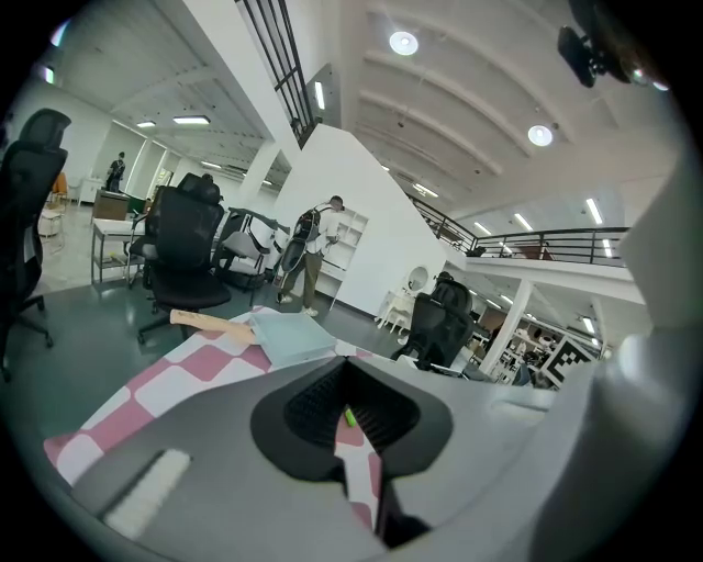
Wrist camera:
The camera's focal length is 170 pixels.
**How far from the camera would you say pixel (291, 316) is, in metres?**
Roughly 0.478 m.

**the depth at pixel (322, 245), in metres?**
Somewhere near 2.275 m.

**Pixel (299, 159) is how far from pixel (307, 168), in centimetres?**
They're about 29.6 cm apart.

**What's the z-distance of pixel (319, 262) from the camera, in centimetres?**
231.3 cm, roughly.

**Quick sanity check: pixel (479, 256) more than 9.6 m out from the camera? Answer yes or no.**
no

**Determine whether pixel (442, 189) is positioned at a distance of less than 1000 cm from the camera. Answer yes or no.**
yes

